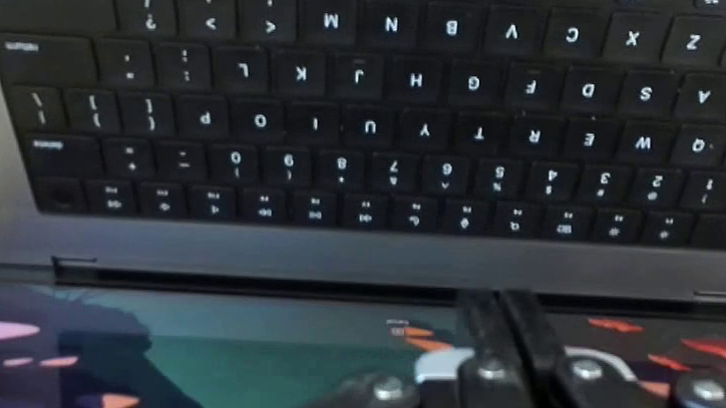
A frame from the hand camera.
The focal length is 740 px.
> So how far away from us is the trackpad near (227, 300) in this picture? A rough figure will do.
I can't spot any trackpad.
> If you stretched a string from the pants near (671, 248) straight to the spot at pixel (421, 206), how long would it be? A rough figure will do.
I can't spot any pants.
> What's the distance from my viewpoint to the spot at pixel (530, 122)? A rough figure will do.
approximately 254 millimetres
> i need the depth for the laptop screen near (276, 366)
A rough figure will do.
approximately 246 millimetres
